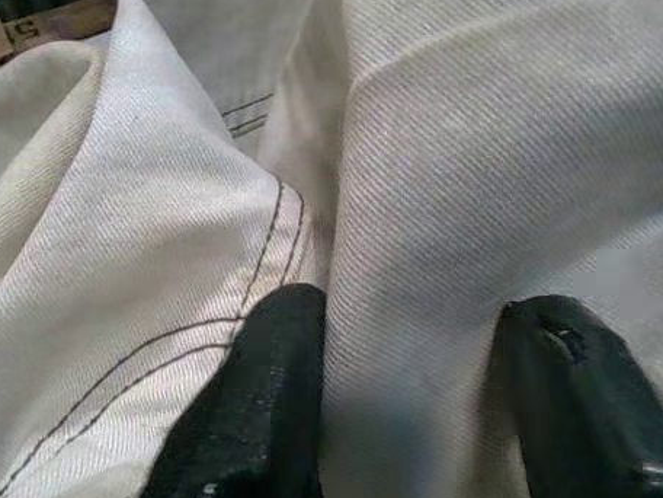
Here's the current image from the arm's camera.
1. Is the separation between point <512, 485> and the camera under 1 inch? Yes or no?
no
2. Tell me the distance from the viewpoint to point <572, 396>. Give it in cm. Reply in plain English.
Relative to the camera, point <572, 396> sits at a depth of 7.1 centimetres.
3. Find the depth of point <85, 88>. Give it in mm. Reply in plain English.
From the lens, point <85, 88> is about 134 millimetres away.
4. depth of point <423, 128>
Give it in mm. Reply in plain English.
Measured from the camera, point <423, 128> is 81 millimetres away.
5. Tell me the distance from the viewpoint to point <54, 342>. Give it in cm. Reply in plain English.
The range from the camera to point <54, 342> is 10.6 centimetres.
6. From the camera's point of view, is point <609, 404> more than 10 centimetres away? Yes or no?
no
